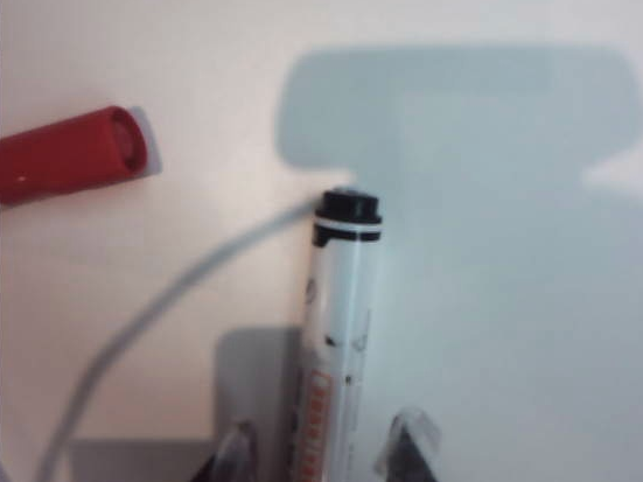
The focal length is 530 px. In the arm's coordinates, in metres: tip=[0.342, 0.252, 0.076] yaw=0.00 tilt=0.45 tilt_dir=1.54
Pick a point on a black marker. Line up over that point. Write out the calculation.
Black marker: at (335, 347)
Going straight down, the gripper lands at: (333, 377)
Gap right in the picture ≈ 0.000 m
Gap up in the picture ≈ 0.007 m
Picture right, in the arm's axes = (cos(yaw), sin(yaw)) = (cos(0.00), sin(0.00)) = (1.000, 0.000)
Picture up, in the arm's axes = (-sin(yaw), cos(yaw)) = (0.000, 1.000)
Move = gap right × picture right + gap up × picture up = 0.000 × (1.000, 0.000) + 0.007 × (0.000, 1.000) = (0.000, 0.007) m
Target = tip + move = (0.342, 0.252) + (0.000, 0.007) = (0.342, 0.259) m
Distance to move = √(0.000² + 0.007²) = 0.007 m
Already lined up (within 0.02 m)? 0.007 < 0.02, so yes
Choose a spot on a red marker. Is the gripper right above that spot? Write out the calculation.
Red marker: at (68, 155)
Going straight down, the gripper lands at: (333, 377)
Gap right in the picture ≈ -0.056 m
Gap up in the picture ≈ 0.047 m
Picture right, in the arm's axes = (cos(yaw), sin(yaw)) = (cos(0.00), sin(0.00)) = (1.000, 0.000)
Picture up, in the arm's axes = (-sin(yaw), cos(yaw)) = (0.000, 1.000)
Move = gap right × picture right + gap up × picture up = -0.056 × (1.000, 0.000) + 0.047 × (0.000, 1.000) = (-0.056, 0.047) m
Target = tip + move = (0.342, 0.252) + (-0.056, 0.047) = (0.286, 0.299) m
Distance to move = √((-0.056)² + 0.047²) = 0.073 m
Lined up (within 0.02 m)? 0.073 ≥ 0.02, so no
